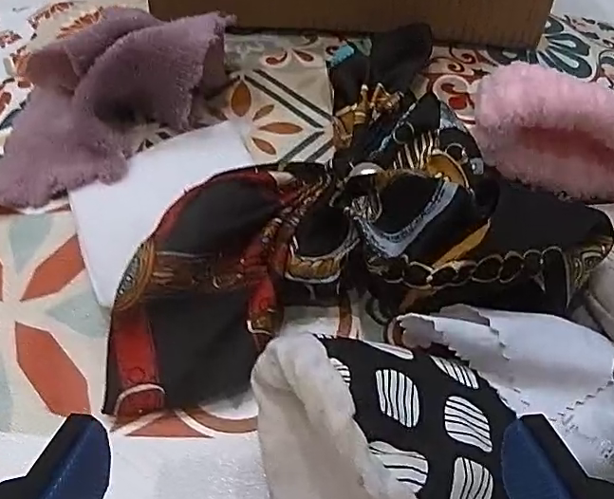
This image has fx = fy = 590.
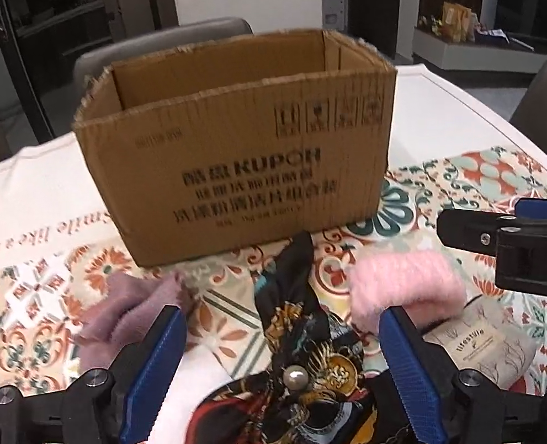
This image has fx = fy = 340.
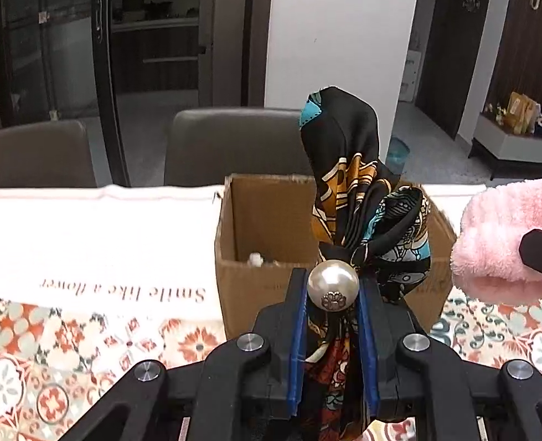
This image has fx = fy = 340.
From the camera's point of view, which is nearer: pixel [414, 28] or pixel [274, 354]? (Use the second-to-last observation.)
It's pixel [274, 354].
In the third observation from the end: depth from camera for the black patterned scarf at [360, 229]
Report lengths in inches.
Approximately 7.5 inches.
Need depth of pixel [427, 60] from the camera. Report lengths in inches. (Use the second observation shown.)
82.5 inches from the camera.
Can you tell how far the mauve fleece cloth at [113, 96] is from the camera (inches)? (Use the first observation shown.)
Roughly 9.5 inches.
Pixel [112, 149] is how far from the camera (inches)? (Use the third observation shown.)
61.8 inches from the camera.
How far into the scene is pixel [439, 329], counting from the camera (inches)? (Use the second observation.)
8.9 inches or so.
